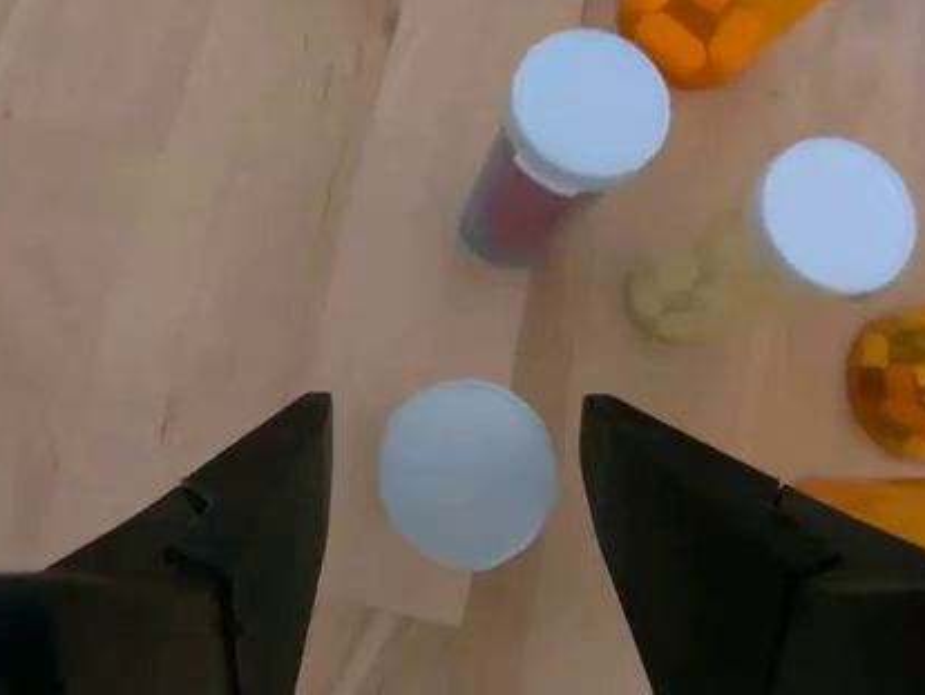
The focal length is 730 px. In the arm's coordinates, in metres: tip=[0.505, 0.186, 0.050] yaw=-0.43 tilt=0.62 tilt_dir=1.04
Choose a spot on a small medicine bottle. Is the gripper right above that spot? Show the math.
Small medicine bottle: at (577, 139)
Where the gripper would land: (466, 420)
Gap right in the picture ≈ 0.018 m
Gap up in the picture ≈ 0.043 m
Picture right, in the arm's axes = (cos(yaw), sin(yaw)) = (cos(-0.43), sin(-0.43)) = (0.909, -0.417)
Picture up, in the arm's axes = (-sin(yaw), cos(yaw)) = (0.417, 0.909)
Move = gap right * picture right + gap up * picture up = 0.018 * (0.909, -0.417) + 0.043 * (0.417, 0.909) = (0.034, 0.032) m
Goal = tip + move = (0.505, 0.186) + (0.034, 0.032) = (0.539, 0.218) m
Distance to move = sqrt(0.034^2 + 0.032^2) = 0.047 m
Lined up (within 0.02 m)? 0.047 >= 0.02, so no
